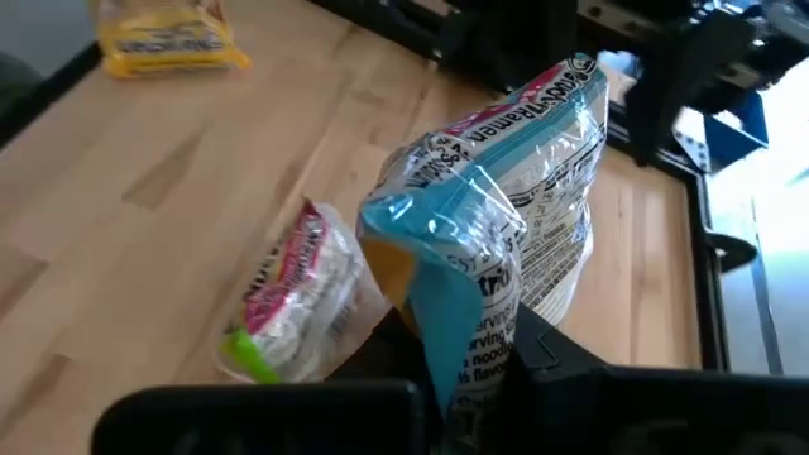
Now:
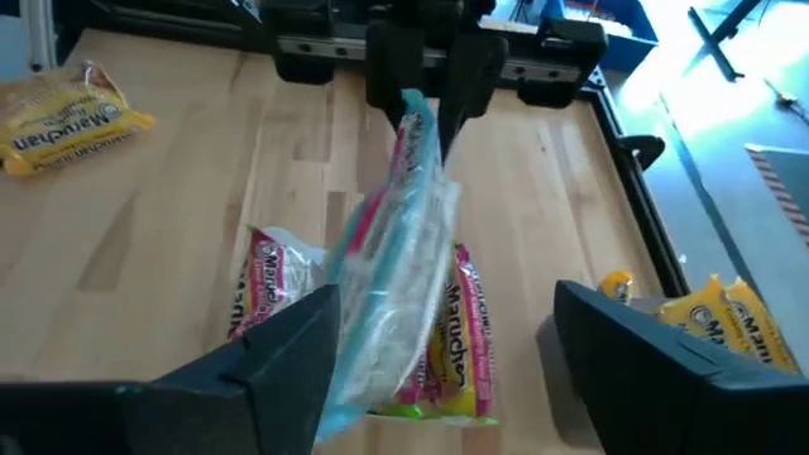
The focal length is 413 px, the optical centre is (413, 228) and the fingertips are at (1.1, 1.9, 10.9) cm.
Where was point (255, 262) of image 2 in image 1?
[297, 233]
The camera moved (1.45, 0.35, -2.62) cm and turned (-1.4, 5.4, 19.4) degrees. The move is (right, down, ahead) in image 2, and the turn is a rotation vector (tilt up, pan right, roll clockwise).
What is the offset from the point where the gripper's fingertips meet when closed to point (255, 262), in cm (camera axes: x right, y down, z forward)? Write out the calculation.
In image 1: (297, 233)
Lens distortion: small
Corrected for the turn = (297, 233) rotated by (1.4, -5.4, -19.4) degrees = (262, 269)
Parallax in x = 262 − 255 = 7 px, too small to triangulate
Depth by eye ≈ 30.7 cm
Right of the camera = (x − centre x) × depth ÷ focal length = (255 − 413) × 30.7 ÷ 413 = -11.7 cm
Down from the camera = (y − centre y) × depth ÷ focal length = (262 − 228) × 30.7 ÷ 413 = 2.5 cm
From the fingertips = (right, down, depth) − fingertips = (-11.7, 2.5, 30.7) − (1.1, 1.9, 10.9) = (-12.8, 0.6, 19.8) cm
Between the fingers? no
